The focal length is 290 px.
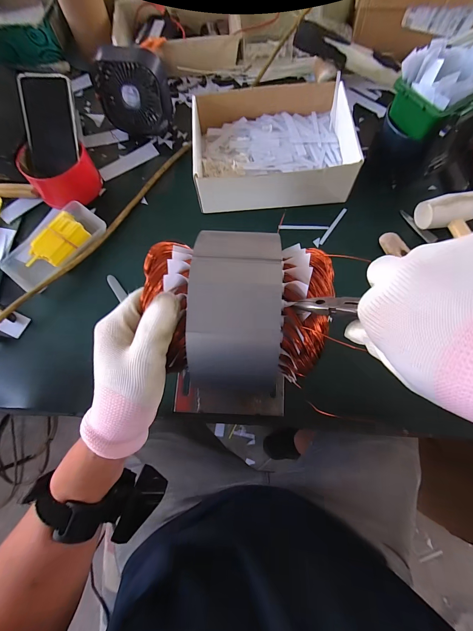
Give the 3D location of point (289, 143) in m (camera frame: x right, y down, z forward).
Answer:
(0.087, -0.283, 0.476)

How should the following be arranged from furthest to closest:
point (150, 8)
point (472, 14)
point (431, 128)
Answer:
1. point (150, 8)
2. point (472, 14)
3. point (431, 128)

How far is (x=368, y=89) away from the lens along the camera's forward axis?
0.571 metres

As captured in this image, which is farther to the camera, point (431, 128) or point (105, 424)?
point (431, 128)

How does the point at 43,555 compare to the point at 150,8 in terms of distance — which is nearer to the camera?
the point at 43,555

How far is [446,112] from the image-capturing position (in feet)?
1.241

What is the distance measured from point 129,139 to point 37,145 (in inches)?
6.36

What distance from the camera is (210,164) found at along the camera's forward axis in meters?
0.488

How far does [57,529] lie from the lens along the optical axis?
0.239 metres

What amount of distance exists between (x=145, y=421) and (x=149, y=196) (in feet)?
1.347

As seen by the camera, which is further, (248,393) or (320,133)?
(320,133)

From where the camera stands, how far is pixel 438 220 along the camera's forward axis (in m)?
0.426

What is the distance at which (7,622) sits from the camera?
22.5 centimetres

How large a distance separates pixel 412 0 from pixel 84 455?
0.863 meters

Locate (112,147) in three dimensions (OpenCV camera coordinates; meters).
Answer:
(-0.239, -0.323, 0.558)

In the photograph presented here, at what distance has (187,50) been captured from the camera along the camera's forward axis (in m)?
0.563

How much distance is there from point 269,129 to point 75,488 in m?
0.549

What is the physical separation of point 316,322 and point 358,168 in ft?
1.012

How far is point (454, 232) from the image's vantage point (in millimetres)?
432

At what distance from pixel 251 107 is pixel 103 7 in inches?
15.98

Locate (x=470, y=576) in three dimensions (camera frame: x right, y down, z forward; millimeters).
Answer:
(782, 873, 967)

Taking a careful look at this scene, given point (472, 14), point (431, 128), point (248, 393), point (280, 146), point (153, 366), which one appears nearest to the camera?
point (153, 366)

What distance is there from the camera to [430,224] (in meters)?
0.430
